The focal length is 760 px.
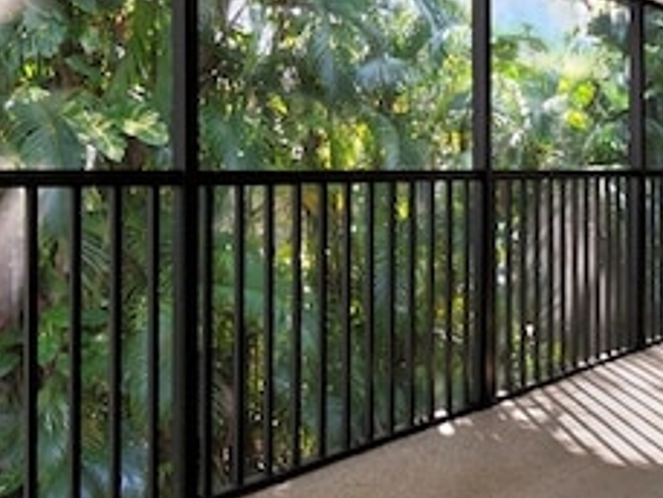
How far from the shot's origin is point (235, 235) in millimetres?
2416

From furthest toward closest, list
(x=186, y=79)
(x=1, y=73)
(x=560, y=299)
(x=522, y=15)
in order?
(x=522, y=15), (x=560, y=299), (x=1, y=73), (x=186, y=79)

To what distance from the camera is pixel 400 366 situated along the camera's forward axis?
3.42 m

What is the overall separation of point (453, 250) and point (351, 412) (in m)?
0.80

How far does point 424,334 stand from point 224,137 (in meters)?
1.23

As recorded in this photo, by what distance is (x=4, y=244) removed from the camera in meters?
3.08

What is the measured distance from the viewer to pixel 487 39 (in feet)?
10.0

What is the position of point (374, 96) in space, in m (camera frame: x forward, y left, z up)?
(4.03, -0.26, 0.83)

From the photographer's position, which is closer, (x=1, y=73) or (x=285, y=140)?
(x=1, y=73)

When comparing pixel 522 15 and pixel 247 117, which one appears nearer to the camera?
pixel 247 117

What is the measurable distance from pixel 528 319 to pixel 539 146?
1949mm

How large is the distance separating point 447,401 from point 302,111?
5.32 feet

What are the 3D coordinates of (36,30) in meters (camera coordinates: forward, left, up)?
(3.03, 1.10, 0.85)

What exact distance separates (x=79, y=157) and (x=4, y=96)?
1.13ft

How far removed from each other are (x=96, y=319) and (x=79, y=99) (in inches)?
37.4

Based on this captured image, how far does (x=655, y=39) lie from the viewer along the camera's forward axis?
17.2ft

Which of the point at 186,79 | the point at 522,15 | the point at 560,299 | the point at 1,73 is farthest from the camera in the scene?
the point at 522,15

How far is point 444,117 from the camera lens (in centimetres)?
430

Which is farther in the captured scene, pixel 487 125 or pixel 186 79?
pixel 487 125

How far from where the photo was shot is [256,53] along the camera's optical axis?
3.70 meters

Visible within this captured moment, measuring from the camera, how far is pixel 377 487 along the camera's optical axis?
2.38 metres

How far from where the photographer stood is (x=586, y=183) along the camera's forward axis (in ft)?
12.1

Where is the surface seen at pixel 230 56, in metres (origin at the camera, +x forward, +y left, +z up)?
(3.61, 0.45, 0.92)
